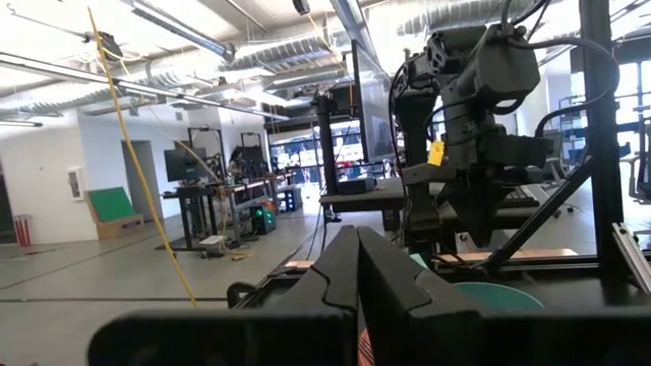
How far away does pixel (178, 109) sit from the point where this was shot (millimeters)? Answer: Approximately 5735 millimeters.
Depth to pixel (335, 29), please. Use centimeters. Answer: Approximately 405.1 centimeters.
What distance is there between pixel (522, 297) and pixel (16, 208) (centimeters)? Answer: Approximately 783.5 centimeters.
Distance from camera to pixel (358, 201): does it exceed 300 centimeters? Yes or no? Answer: No.
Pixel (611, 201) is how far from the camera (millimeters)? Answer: Approximately 628 millimeters.
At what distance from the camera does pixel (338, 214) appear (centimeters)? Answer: Approximately 131.6 centimeters.
